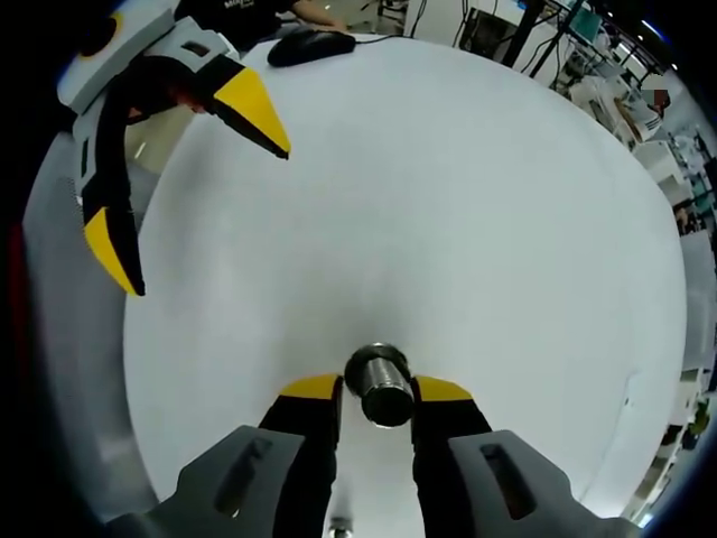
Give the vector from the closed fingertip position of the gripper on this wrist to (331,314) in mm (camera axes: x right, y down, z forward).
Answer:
(-26, -37, 18)

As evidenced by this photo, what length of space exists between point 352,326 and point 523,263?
134 millimetres

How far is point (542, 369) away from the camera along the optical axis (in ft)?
0.46

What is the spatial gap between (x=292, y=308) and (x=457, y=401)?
10.8 centimetres

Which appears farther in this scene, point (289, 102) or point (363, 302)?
point (289, 102)

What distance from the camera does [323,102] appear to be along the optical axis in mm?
177

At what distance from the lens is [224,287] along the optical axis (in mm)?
144

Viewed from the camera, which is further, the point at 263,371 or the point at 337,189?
the point at 337,189

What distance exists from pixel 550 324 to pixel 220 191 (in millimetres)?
286

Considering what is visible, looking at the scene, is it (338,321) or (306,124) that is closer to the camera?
(338,321)

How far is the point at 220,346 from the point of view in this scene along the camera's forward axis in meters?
0.14

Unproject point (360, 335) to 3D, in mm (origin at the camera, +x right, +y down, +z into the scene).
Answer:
(-5, 37, 141)

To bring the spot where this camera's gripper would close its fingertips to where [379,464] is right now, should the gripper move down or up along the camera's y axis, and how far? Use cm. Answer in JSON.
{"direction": "down", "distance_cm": 6.8}

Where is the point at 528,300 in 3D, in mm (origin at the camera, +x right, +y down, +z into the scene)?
(120, 20, 148)

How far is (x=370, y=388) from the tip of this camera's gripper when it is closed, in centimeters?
4.9

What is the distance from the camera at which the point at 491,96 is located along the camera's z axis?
0.626ft

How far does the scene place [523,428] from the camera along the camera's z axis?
129mm

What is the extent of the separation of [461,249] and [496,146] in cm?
11.8

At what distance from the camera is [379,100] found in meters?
0.18

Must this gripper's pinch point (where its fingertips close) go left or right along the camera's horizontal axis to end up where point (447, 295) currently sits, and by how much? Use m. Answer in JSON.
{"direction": "right", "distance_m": 0.047}

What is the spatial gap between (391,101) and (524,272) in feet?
0.62

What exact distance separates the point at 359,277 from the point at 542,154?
0.764 feet

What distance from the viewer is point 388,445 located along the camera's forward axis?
0.419ft

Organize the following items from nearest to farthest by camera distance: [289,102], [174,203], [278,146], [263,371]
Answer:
[278,146] → [263,371] → [174,203] → [289,102]

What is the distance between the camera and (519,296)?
0.488 ft

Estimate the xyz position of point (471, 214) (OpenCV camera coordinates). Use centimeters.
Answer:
(7.5, -4.3, 15.9)

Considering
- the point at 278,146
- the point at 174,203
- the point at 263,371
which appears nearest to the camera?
the point at 278,146
